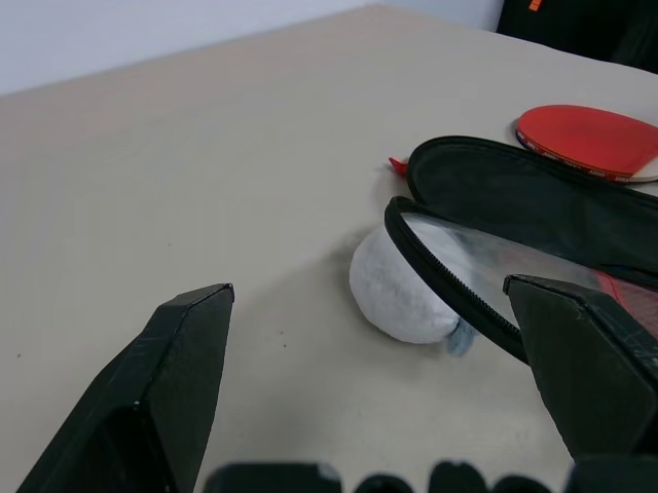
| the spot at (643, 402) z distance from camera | 6.1 cm. |
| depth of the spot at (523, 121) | 38.3 cm. |
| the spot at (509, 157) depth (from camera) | 34.3 cm. |
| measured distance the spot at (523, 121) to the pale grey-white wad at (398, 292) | 28.3 cm. |
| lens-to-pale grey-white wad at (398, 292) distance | 19.1 cm. |
